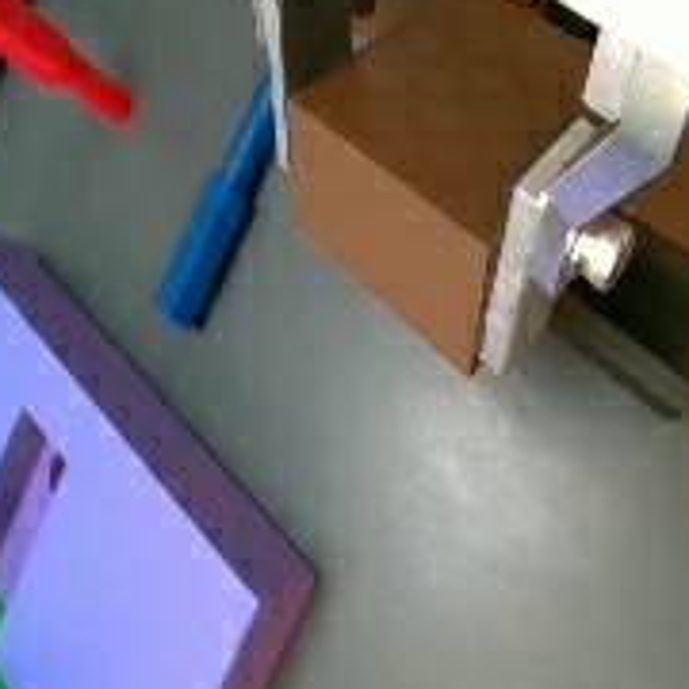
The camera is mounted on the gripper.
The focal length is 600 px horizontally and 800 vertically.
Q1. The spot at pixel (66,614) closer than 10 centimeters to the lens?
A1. No.

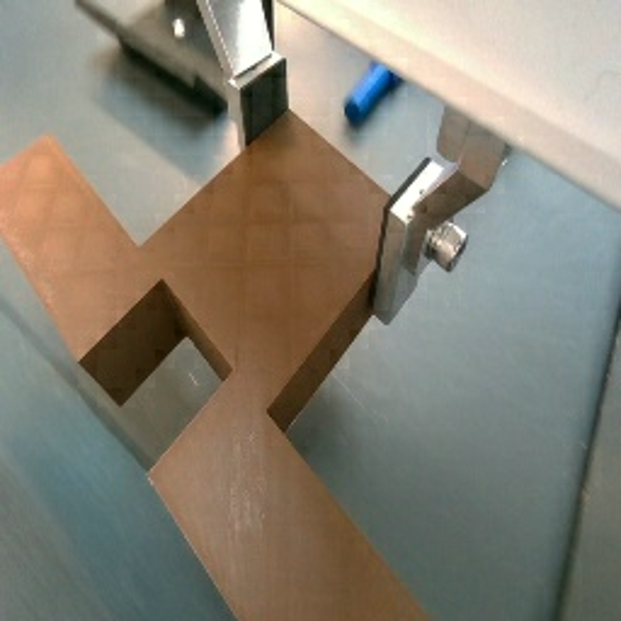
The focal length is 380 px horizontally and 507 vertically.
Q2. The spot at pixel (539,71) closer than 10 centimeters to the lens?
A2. Yes.

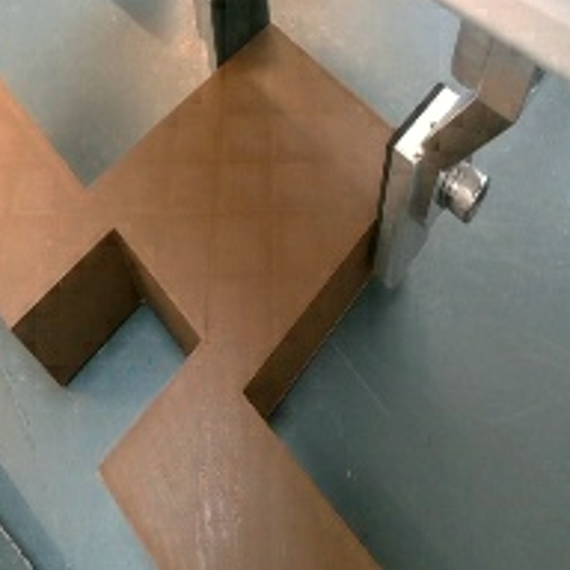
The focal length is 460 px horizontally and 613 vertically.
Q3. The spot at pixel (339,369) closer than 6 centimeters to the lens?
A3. No.

